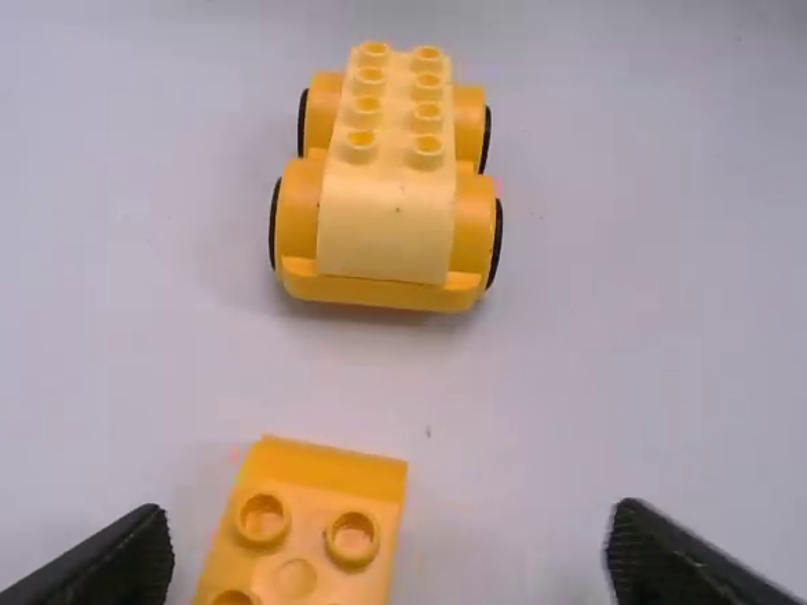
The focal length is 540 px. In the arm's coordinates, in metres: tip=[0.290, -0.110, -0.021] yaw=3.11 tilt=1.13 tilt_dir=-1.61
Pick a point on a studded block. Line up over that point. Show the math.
Studded block: pixel (295, 564)
Spot straight below the gripper: (386, 533)
Error right in the image ≈ -0.016 m
Error up in the image ≈ -0.006 m
Image right, in the arm's axes = (cos(yaw), sin(yaw)) = (cos(3.11), sin(3.11)) = (-1.000, 0.032)
Image up, in the arm's axes = (-sin(yaw), cos(yaw)) = (-0.032, -1.000)
Move = error right × image right + error up × image up = -0.016 × (-1.000, 0.032) + (-0.006) × (-0.032, -1.000) = (0.016, 0.005) m
Goal = tip + move = (0.290, -0.110) + (0.016, 0.005) = (0.306, -0.105) m
Distance to move = √(0.016² + 0.005²) = 0.017 m
Lined up already (within 0.02 m)? 0.017 < 0.02, so yes
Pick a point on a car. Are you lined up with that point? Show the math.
Car: pixel (389, 206)
Spot straight below the gripper: (386, 533)
Error right in the image ≈ 0.002 m
Error up in the image ≈ 0.070 m
Image right, in the arm's axes = (cos(yaw), sin(yaw)) = (cos(3.11), sin(3.11)) = (-1.000, 0.032)
Image up, in the arm's axes = (-sin(yaw), cos(yaw)) = (-0.032, -1.000)
Move = error right × image right + error up × image up = 0.002 × (-1.000, 0.032) + 0.070 × (-0.032, -1.000) = (-0.004, -0.070) m
Goal = tip + move = (0.290, -0.110) + (-0.004, -0.070) = (0.286, -0.180) m
Distance to move = √((-0.004)² + (-0.070)²) = 0.070 m
Lined up (within 0.02 m)? 0.070 ≥ 0.02, so no
